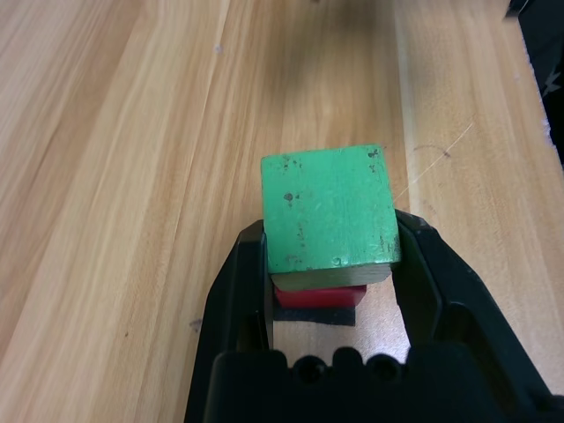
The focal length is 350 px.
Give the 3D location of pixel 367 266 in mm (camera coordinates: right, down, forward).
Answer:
(26, 16, 107)

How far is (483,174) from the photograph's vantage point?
0.216 m

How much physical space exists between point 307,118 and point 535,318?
0.178 m

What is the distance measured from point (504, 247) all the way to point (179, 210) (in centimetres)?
19.4

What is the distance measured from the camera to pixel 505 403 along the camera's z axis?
6.4cm

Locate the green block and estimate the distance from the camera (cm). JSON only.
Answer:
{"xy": [330, 212], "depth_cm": 11.2}

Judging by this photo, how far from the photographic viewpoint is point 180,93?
0.257 m

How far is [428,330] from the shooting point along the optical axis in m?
0.087

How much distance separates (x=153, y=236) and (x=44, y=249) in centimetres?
6.7

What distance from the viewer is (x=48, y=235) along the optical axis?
214mm

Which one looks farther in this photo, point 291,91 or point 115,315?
point 291,91

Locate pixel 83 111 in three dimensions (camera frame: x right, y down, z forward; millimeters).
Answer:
(-145, -74, 252)

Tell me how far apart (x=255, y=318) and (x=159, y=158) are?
0.594 feet

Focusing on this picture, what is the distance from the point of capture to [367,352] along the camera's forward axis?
0.180 metres

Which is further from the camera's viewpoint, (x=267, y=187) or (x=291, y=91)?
(x=291, y=91)

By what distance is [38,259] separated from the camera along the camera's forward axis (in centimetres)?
20.8

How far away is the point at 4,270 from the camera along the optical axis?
20.6 centimetres

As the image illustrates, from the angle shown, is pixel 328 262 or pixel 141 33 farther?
pixel 141 33
